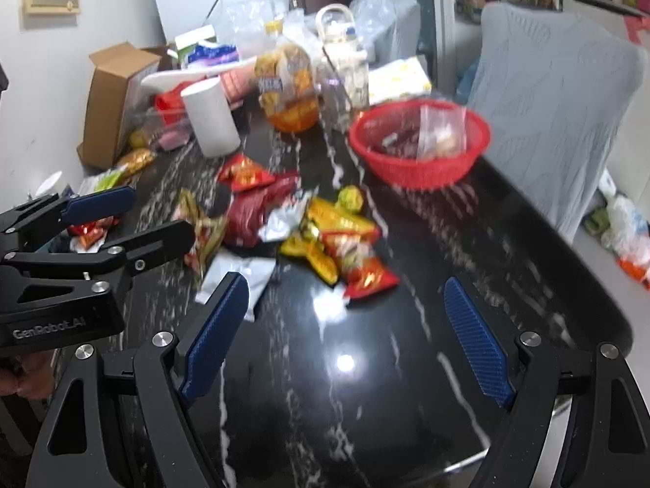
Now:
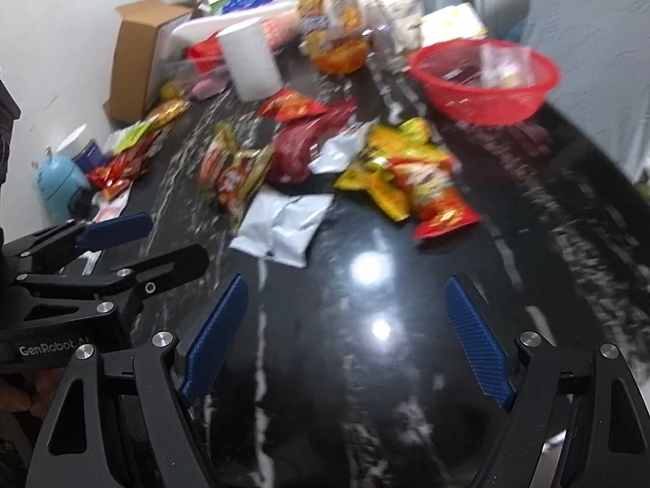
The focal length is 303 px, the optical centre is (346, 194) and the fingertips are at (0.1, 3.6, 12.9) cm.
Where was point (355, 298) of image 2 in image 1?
[295, 345]
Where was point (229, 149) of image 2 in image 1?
[191, 216]
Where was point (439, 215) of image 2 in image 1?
[362, 280]
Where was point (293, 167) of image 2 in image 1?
[244, 234]
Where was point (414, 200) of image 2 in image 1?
[342, 267]
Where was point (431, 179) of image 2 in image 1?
[355, 250]
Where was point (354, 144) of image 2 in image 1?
[295, 216]
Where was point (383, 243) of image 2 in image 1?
[318, 301]
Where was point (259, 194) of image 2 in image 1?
[217, 256]
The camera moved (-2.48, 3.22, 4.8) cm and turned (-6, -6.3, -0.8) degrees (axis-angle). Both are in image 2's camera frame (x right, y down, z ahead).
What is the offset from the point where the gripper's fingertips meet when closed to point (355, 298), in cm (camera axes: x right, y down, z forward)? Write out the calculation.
Match in image 1: (295, 345)
Lens distortion: too large to triangulate
Estimated depth ≈ 19.7 cm
Right of the camera ≈ 0.6 cm
Down from the camera ≈ 7.0 cm
Offset = (right, down, depth) - fingertips = (0.6, 7.0, 19.7) - (0.1, 3.6, 12.9) = (0.5, 3.4, 6.8) cm
Would closing now pinch that exact spot? no
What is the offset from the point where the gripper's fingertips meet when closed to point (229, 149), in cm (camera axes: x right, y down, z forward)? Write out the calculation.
Match in image 1: (191, 216)
Lens distortion: too large to triangulate
Estimated depth ≈ 27.4 cm
Right of the camera ≈ -11.3 cm
Down from the camera ≈ -4.3 cm
Offset = (right, down, depth) - fingertips = (-11.3, -4.3, 27.4) - (0.1, 3.6, 12.9) = (-11.4, -7.9, 14.5) cm
Would closing now pinch that exact spot? no
